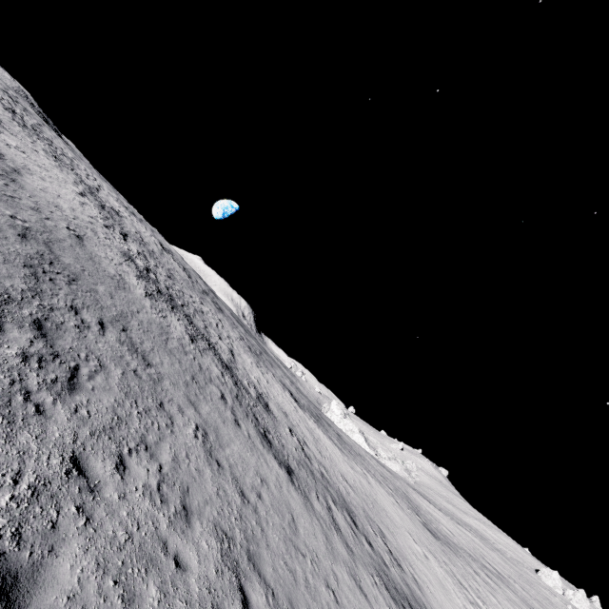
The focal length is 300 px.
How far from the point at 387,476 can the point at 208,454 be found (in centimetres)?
4175

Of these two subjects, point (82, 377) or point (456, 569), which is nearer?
point (82, 377)

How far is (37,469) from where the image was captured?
520 centimetres

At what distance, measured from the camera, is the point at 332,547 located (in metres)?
12.6

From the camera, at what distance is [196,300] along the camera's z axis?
33.4m

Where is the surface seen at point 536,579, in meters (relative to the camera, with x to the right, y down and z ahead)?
(37.55, 44.49, 49.34)

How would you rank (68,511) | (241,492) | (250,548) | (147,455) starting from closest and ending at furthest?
(68,511), (147,455), (250,548), (241,492)

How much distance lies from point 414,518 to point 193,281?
42850 mm

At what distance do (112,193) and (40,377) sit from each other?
5521 cm

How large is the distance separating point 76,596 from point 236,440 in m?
8.67

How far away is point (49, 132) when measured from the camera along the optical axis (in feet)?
148

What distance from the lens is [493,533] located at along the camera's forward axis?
63.7m

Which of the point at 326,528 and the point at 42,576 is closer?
the point at 42,576

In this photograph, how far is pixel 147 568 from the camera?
5547mm

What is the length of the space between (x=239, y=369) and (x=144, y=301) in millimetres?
9298

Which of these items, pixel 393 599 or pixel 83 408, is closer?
pixel 83 408

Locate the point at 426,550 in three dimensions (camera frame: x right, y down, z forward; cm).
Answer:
(1003, 2017, 2497)

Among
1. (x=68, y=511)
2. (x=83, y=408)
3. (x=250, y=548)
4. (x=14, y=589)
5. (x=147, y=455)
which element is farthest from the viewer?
(x=250, y=548)

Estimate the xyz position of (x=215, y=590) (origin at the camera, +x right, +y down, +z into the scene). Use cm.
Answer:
(-187, 601, 640)

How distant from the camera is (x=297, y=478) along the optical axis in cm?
1547

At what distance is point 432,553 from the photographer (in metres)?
25.5

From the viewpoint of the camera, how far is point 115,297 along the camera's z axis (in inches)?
540

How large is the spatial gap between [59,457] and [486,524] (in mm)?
89543
